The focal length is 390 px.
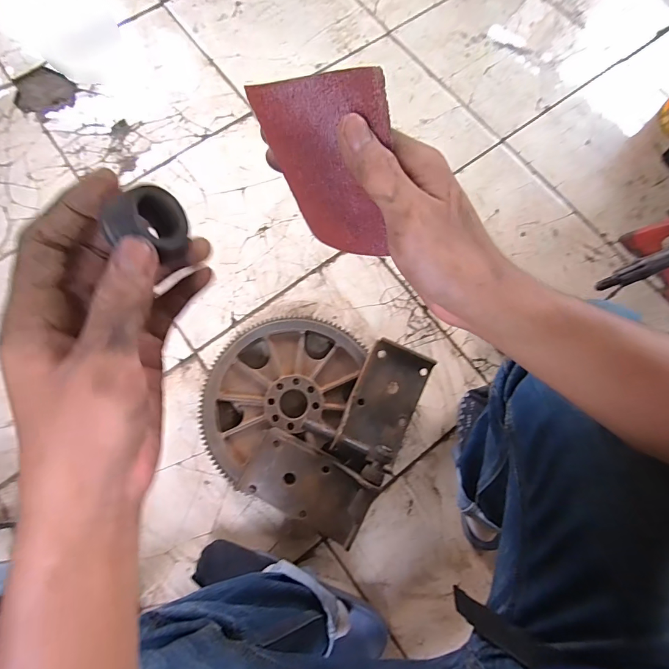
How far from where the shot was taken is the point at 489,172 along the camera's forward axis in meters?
0.831

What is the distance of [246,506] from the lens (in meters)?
0.665

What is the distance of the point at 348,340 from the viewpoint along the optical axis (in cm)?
70.2

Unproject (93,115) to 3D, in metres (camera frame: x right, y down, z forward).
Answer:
(-0.542, -0.493, 0.894)

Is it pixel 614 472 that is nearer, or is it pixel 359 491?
pixel 614 472

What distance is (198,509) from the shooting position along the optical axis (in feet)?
2.186

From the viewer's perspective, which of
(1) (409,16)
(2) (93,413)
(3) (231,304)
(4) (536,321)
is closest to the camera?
(2) (93,413)

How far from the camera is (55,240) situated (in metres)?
0.169

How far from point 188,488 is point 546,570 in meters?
0.553

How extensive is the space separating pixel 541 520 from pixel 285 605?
1.004 feet

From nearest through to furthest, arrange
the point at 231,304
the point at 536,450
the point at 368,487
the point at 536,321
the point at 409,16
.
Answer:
the point at 536,321
the point at 536,450
the point at 368,487
the point at 231,304
the point at 409,16

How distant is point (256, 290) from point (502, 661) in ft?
2.128

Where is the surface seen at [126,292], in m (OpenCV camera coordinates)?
(-0.082, -0.016, 0.155)

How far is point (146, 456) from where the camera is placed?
189 millimetres

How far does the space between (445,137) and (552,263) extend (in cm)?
35.9

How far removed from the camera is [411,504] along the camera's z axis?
2.207ft

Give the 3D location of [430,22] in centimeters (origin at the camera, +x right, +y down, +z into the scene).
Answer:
(23.0, -74.5, 94.7)

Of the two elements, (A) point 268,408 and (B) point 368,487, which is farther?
(A) point 268,408

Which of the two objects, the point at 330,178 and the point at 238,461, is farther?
the point at 238,461

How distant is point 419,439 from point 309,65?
85.3cm

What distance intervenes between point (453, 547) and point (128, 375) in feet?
2.184

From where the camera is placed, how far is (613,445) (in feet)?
0.929

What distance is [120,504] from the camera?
0.174 metres
